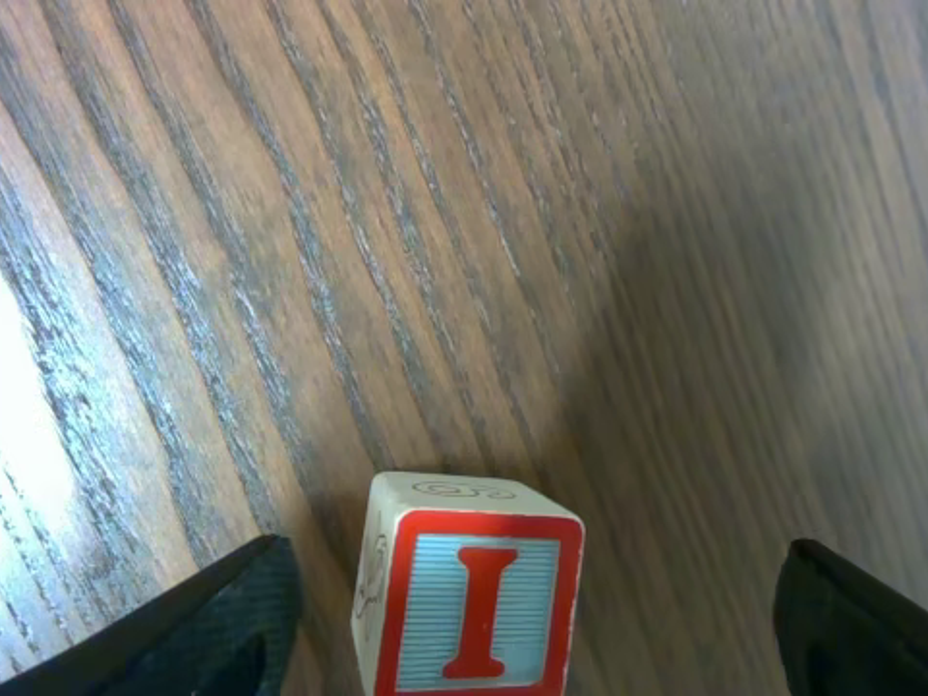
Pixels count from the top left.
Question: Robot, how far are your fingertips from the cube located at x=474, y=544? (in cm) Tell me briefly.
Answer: Measured from the fingertips, the cube located at x=474, y=544 is 1.0 centimetres away.

